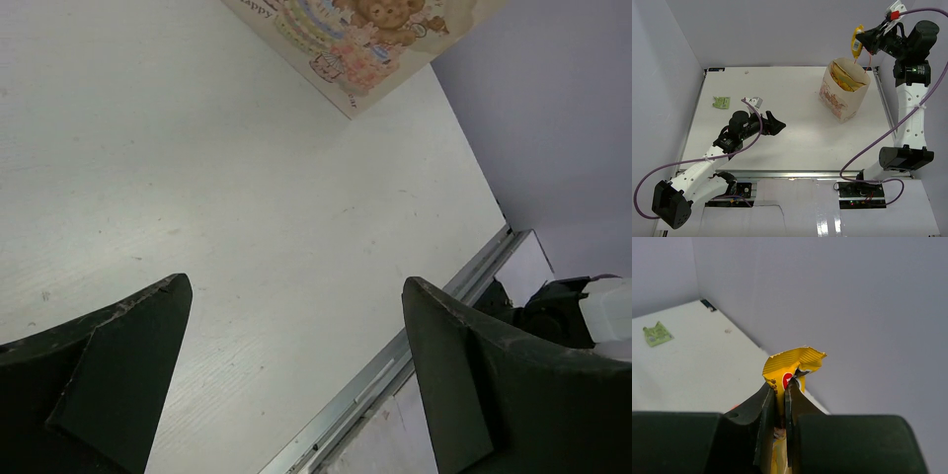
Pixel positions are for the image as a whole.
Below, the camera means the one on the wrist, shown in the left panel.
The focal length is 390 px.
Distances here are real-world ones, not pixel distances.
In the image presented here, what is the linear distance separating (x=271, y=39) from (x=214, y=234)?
0.797 feet

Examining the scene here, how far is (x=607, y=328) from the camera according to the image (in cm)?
40.6

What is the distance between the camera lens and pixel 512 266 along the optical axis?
0.65m

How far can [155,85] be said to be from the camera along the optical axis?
351 millimetres

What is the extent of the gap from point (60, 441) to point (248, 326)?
0.902ft

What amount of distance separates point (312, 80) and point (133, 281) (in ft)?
1.03

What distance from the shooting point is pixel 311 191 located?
0.43m

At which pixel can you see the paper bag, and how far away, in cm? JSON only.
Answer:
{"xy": [360, 39], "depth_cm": 39.8}

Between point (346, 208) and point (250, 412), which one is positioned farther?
point (346, 208)

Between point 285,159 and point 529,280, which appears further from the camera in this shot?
point 529,280

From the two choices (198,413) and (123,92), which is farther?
(123,92)

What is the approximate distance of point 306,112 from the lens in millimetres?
457

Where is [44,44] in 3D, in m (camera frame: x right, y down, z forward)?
(-0.209, -0.156, 0.303)

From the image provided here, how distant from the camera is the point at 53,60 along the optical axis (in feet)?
1.00

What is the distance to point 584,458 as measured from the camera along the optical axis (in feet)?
0.18

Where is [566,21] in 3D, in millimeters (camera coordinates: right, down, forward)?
(382, -324, 568)

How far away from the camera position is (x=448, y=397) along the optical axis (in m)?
0.10

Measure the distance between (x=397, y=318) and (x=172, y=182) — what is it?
295 mm
